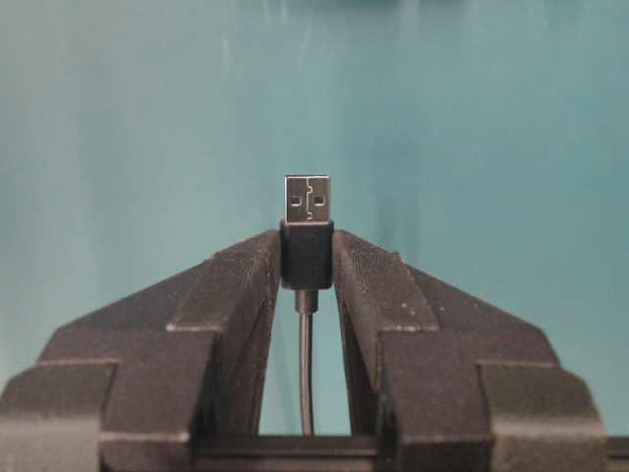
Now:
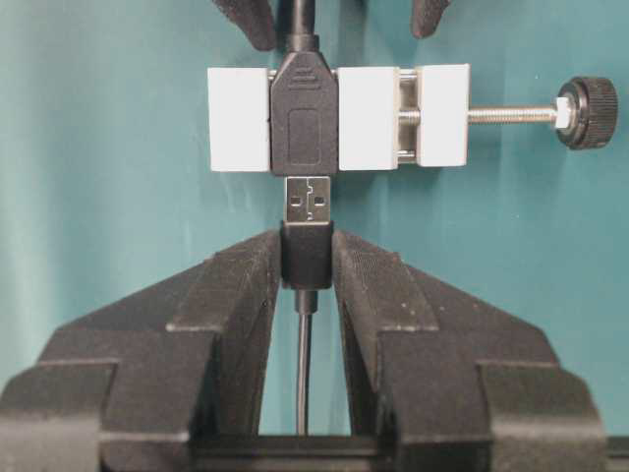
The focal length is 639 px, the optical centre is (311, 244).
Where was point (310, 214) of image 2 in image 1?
moved
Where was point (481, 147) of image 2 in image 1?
out of view
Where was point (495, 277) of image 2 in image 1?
[539, 97]
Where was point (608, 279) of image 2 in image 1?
out of view
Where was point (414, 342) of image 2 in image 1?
on the gripper
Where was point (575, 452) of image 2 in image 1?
on the gripper
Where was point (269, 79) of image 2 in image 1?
out of view
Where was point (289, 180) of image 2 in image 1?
moved
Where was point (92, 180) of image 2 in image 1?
out of view
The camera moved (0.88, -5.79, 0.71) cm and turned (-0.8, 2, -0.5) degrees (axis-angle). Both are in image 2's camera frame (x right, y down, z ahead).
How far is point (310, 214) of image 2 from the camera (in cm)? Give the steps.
Same point in image 1: it moved, so can't triangulate
Depth ≈ 17.0 cm
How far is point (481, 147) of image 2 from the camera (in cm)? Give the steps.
Same point in image 1: out of view, so can't triangulate
Depth ≈ 18.5 cm
